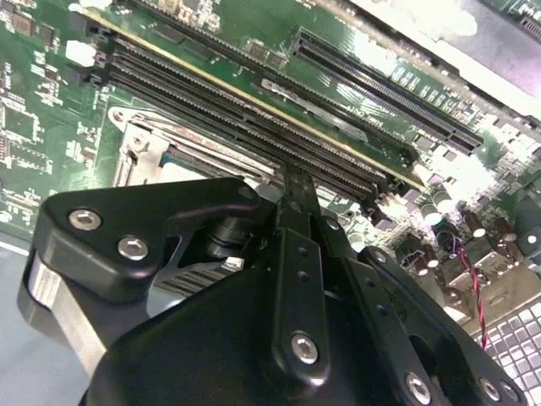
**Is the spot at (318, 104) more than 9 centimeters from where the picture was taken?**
Yes.

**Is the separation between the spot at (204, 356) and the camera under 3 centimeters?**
No.

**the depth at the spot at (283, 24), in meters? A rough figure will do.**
Maybe 0.13 meters.

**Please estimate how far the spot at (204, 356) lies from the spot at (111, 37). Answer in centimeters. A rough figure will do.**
About 13 centimeters, straight-line.

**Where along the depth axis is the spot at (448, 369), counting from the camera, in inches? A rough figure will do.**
Approximately 3 inches.

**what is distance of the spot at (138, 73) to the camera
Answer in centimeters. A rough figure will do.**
About 14 centimeters from the camera.

